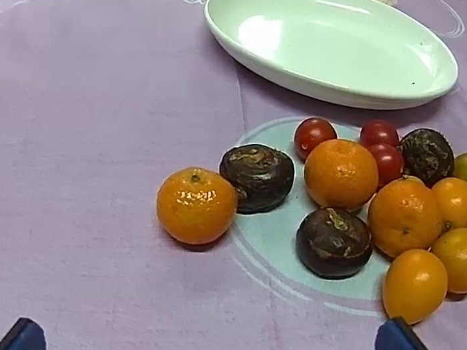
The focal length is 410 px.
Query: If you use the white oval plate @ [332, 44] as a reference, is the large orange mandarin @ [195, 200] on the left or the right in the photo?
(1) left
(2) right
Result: 1
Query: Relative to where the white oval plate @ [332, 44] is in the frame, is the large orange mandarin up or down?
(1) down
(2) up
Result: 1
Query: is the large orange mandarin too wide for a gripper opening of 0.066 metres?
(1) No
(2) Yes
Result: 1
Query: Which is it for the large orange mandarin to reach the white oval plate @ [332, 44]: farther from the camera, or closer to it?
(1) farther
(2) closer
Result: 1
